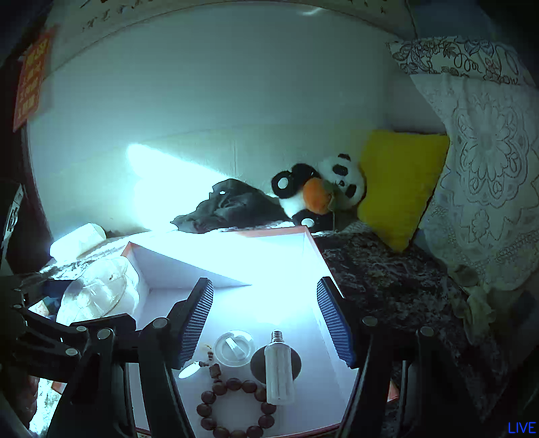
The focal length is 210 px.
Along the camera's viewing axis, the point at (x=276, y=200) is 78.3 centimetres out.
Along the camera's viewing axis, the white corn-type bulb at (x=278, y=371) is 17.4 centimetres out.
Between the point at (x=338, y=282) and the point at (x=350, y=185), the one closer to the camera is the point at (x=338, y=282).
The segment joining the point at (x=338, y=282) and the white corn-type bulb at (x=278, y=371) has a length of 29.8 centimetres.
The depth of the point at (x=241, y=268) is 40.5 centimetres.
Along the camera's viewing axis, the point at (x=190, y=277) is 40.1 centimetres out.
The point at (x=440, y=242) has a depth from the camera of 45.6 centimetres.
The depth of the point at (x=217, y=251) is 38.0 centimetres.
